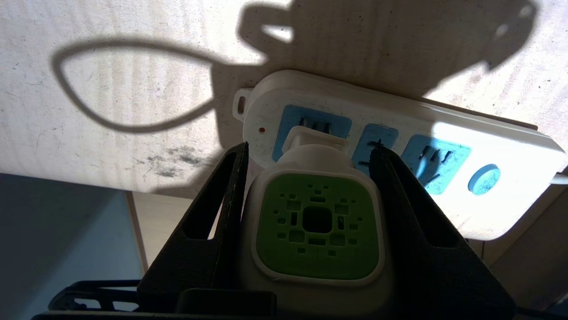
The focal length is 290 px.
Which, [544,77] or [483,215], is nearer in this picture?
[544,77]

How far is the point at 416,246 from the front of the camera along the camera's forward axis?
75 mm

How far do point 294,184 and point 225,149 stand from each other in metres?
0.121

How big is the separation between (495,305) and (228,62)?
0.158 m

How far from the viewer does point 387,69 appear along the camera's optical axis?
16.4cm

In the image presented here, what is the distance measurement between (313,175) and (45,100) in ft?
0.636

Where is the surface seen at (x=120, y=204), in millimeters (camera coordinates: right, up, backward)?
(-662, -161, -1163)

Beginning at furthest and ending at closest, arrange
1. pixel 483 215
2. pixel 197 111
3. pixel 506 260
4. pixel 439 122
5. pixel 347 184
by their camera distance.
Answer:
pixel 506 260 → pixel 483 215 → pixel 197 111 → pixel 439 122 → pixel 347 184

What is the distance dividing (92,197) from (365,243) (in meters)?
1.241

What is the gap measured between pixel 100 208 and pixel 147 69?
107.5 cm

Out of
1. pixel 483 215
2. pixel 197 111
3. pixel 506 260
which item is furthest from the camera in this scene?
pixel 506 260

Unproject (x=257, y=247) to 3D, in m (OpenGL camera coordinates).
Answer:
(-0.007, -0.023, -0.079)

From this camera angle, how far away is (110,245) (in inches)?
43.21

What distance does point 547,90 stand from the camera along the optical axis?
16.7 centimetres

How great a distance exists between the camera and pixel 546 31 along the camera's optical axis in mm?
149

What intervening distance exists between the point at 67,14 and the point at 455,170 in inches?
9.19

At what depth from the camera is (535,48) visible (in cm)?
15.4

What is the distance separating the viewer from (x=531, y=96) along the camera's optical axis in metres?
0.170

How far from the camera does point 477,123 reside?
163 millimetres

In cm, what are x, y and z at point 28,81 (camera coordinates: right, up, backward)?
(-16.0, 5.2, -17.9)

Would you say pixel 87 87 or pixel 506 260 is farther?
pixel 506 260

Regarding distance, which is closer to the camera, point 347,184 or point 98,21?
point 347,184

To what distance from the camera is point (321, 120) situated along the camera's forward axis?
0.153 meters
